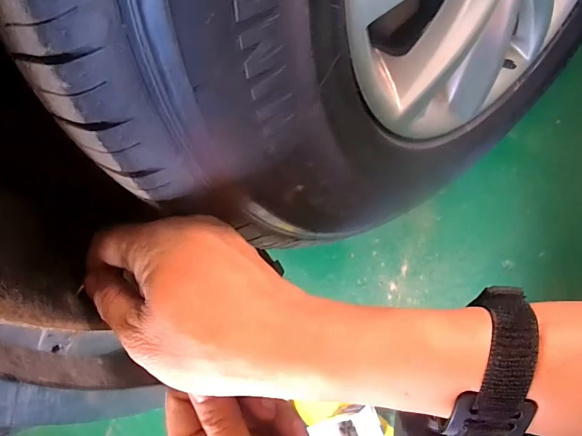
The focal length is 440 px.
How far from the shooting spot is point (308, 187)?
0.233 meters

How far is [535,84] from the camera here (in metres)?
0.456

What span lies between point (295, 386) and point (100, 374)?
0.332 feet

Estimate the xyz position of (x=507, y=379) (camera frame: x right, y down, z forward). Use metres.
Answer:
(0.083, 0.061, 0.147)

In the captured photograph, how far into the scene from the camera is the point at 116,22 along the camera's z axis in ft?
0.367

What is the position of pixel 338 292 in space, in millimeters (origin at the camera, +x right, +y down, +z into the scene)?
(77, 121, 715)

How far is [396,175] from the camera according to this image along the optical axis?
0.335 metres

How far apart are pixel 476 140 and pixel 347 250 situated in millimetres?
306

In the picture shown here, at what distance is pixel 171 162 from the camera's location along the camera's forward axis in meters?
0.173

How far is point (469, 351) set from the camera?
154 millimetres

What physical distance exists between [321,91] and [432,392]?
0.134 m

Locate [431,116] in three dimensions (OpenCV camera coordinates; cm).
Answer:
(11.8, -8.7, 35.6)

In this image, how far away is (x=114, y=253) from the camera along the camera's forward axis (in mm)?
205

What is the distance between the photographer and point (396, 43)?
302 mm

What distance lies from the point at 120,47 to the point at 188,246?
9.4 cm

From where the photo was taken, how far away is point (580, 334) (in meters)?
0.148

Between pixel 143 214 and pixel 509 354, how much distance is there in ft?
0.593
